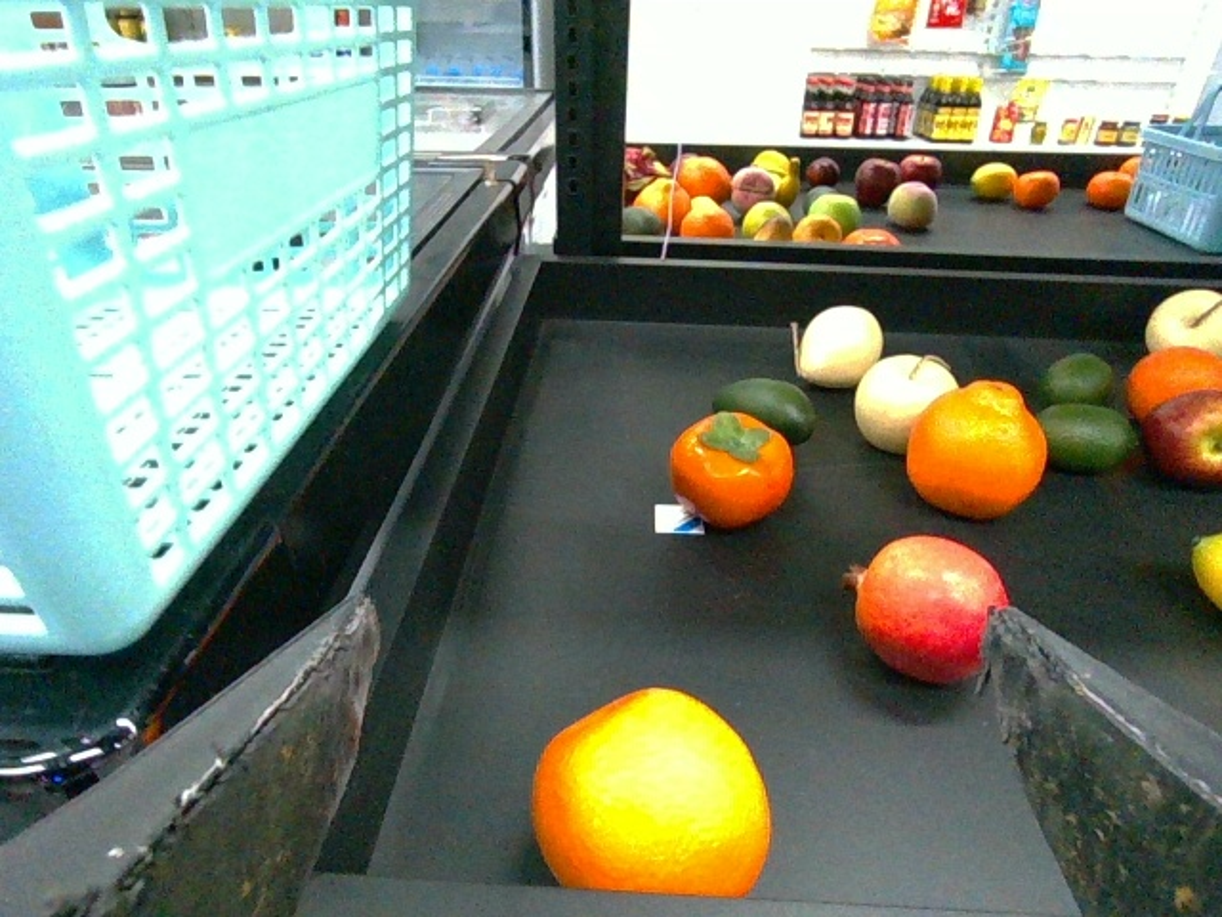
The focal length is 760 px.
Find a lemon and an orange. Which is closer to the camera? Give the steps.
Lemon: at (1207, 568), depth ≈ 50.0 cm
Orange: at (653, 793), depth ≈ 29.0 cm
Compare the depths: 29.0 < 50.0
Closer to the camera: orange
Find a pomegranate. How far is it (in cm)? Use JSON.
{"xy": [928, 608], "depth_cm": 40.9}
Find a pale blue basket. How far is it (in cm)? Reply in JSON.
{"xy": [191, 285], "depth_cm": 23.2}
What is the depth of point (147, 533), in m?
0.215
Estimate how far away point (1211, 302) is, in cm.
76.9
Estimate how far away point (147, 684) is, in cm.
21.0
